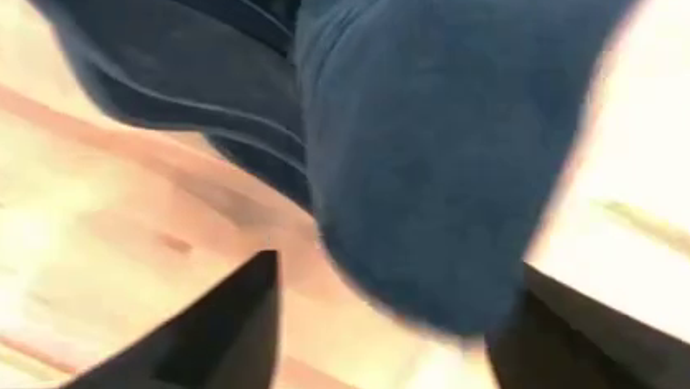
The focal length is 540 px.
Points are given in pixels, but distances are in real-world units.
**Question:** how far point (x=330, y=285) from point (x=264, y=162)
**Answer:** 9.1 cm.

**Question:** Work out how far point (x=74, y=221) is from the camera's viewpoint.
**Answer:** 32.5 cm.

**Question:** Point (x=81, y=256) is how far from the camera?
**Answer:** 33.3 cm.

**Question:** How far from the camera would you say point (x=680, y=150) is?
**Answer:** 27.3 cm.

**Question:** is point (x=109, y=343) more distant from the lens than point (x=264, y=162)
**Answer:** Yes.

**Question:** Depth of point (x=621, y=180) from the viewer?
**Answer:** 28.1 cm.

